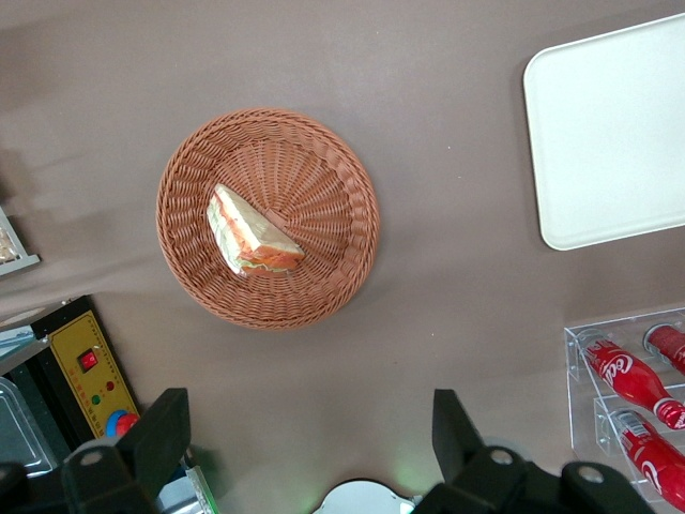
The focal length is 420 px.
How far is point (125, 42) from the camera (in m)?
0.537
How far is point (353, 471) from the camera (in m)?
0.707
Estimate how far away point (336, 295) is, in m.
0.570
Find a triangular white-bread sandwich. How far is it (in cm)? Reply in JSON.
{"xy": [249, 235], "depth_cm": 48.2}
